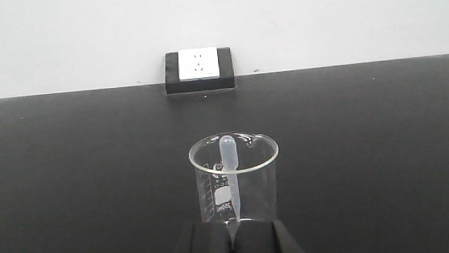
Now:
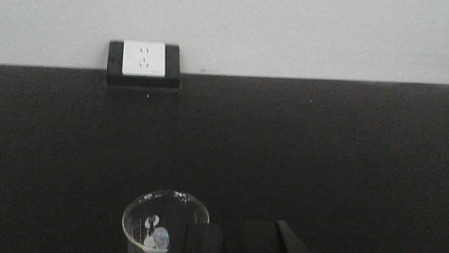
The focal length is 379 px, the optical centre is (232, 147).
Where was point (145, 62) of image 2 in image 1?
[200, 66]
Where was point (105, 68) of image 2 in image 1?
[163, 80]
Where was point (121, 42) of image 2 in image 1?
[175, 53]
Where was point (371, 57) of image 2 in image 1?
[433, 29]
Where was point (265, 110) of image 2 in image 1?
[325, 92]
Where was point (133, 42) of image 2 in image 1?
[186, 50]
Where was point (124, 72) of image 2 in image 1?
[181, 79]
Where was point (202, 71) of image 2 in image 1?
[256, 71]
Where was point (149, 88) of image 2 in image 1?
[206, 91]
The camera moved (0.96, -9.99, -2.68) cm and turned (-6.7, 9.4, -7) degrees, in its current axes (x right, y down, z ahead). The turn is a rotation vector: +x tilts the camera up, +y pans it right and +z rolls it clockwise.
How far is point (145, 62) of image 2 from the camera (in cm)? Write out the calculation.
Same point in image 1: (200, 66)
Lens distortion: small
Without the rotation = (200, 66) rotated by (6.7, -9.4, 7) degrees = (148, 8)
Parallax in y = 8 - 62 = -54 px
Pixels from centre = 8 - 147 = -139 px
Depth = (focal length · move down - pixels from centre · move ahead) / parallax = (379 · (-9.99) - (-139) · (-2.68)) / (-54) = (-3786.21 - 372.52) / (-54) = -4158.73 / (-54) = 77.0 cm
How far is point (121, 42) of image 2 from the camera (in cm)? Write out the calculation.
Same point in image 1: (175, 53)
Lens distortion: small
Without the rotation = (175, 53) rotated by (6.7, -9.4, 7) degrees = (122, -11)
Parallax in y = -11 - 42 = -53 px
Pixels from centre = -11 - 147 = -158 px
Depth = (focal length · move down - pixels from centre · move ahead) / parallax = (379 · (-9.99) - (-158) · (-2.68)) / (-53) = (-3786.21 - 423.44) / (-53) = -4209.65 / (-53) = 79.4 cm
